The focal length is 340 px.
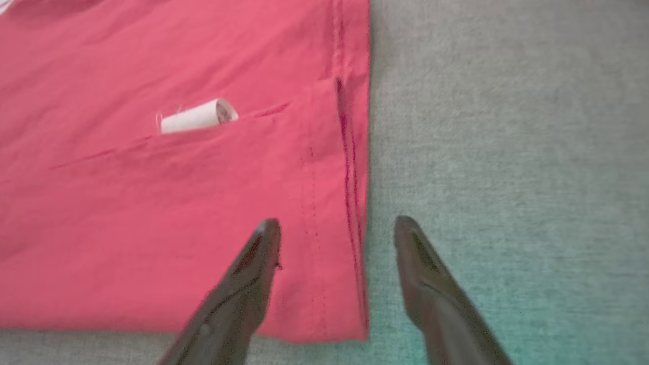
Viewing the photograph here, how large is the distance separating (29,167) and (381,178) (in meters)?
0.181

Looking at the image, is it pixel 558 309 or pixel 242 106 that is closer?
pixel 558 309

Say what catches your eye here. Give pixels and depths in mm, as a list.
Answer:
- garment [98,201]: 152 mm

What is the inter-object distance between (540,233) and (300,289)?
0.272 ft

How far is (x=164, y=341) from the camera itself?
0.126m

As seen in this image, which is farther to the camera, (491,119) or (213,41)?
(213,41)

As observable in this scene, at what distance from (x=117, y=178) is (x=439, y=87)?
147 mm

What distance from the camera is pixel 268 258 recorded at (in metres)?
0.093

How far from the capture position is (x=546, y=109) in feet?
0.425

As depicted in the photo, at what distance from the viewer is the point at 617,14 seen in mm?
144

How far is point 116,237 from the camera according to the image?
14.3cm

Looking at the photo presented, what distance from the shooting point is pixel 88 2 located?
250 mm

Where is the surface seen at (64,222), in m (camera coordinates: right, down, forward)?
(-0.117, 0.018, 0.152)

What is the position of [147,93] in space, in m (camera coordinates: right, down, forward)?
(-0.091, -0.046, 0.177)

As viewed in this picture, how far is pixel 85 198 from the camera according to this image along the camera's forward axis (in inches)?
6.05

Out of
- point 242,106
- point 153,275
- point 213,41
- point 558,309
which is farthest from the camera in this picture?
point 213,41

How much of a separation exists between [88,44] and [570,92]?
0.272m

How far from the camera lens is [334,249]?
0.113 meters
